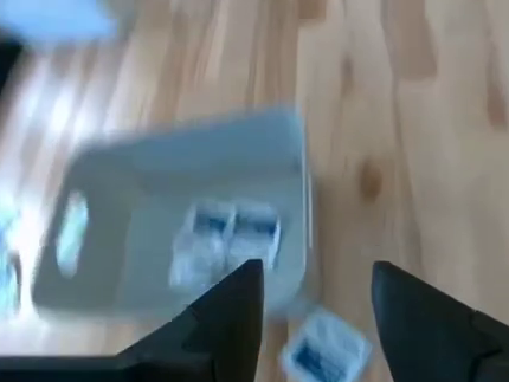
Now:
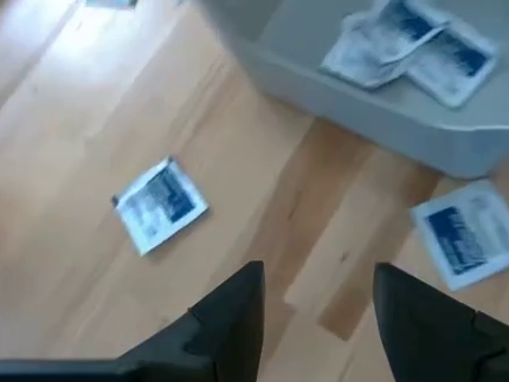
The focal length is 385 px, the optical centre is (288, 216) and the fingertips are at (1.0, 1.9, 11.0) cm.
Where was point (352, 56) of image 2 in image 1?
[186, 265]
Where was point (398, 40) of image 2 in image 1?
[212, 236]
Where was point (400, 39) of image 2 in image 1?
[213, 234]
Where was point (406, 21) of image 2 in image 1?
[210, 221]
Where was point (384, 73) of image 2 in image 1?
[212, 267]
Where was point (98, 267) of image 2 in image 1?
out of view
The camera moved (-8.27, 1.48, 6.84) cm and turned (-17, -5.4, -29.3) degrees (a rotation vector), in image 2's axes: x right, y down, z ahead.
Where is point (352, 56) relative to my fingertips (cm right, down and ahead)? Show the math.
Same point in image 1: (186, 265)
Lens distortion: small
Without the rotation = (186, 265) rotated by (17, 5.4, 29.3) degrees = (239, 107)
Disparity in x = 239 - 352 = -113 px
Pixels from centre = 239 - 288 = -49 px
Depth = (focal length * move right - pixels from centre * move ahead) / disparity = (385 * (-8.27) - (-49) * 6.84) / (-113) = (-3183.95 - (-335.16)) / (-113) = -2848.79 / (-113) = 25.2 cm
Right of the camera = (x - centre x) * depth / focal length = (352 - 288) * 25.2 / 385 = 4.2 cm
Down from the camera = (y - centre y) * depth / focal length = (56 - 216) * 25.2 / 385 = -10.5 cm
Offset = (right, down, depth) - fingertips = (4.2, -10.5, 25.2) - (1.0, 1.9, 11.0) = (3.2, -12.4, 14.2) cm
If I closed now, would that point be between the fingertips? no
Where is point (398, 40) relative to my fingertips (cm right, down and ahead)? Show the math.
Same point in image 1: (212, 236)
Lens distortion: small
Without the rotation = (212, 236) rotated by (17, 5.4, 29.3) degrees = (275, 93)
Disparity in x = 275 - 398 = -123 px
Pixels from centre = 275 - 288 = -13 px
Depth = (focal length * move right - pixels from centre * move ahead) / disparity = (385 * (-8.27) - (-13) * 6.84) / (-123) = (-3183.95 - (-88.92)) / (-123) = -3095.03 / (-123) = 25.2 cm
Right of the camera = (x - centre x) * depth / focal length = (398 - 288) * 25.2 / 385 = 7.2 cm
Down from the camera = (y - centre y) * depth / focal length = (40 - 216) * 25.2 / 385 = -11.5 cm
Offset = (right, down, depth) - fingertips = (7.2, -11.5, 25.2) - (1.0, 1.9, 11.0) = (6.2, -13.4, 14.2) cm
If I closed now, would that point be between the fingertips? no
